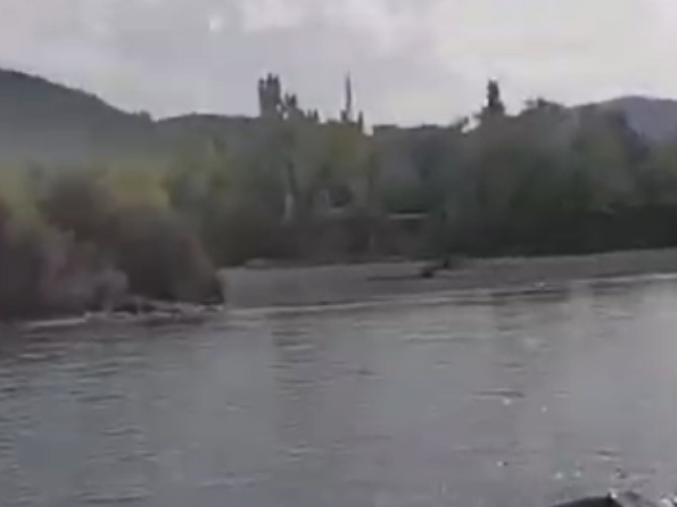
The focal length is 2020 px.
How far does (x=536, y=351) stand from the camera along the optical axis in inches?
2710

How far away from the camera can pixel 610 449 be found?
41.6 metres

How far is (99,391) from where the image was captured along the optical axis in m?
61.4

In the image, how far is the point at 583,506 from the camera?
21.6 metres

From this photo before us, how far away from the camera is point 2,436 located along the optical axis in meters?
49.4

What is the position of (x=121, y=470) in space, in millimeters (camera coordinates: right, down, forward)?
(-4496, 4504, 41667)

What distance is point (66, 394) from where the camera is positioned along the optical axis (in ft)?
199

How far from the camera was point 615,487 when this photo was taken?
36.6 metres

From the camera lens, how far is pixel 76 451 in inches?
1788

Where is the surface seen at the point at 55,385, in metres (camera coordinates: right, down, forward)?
(-9.06, 4.23, 64.23)

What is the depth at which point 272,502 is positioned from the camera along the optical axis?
36.2 m
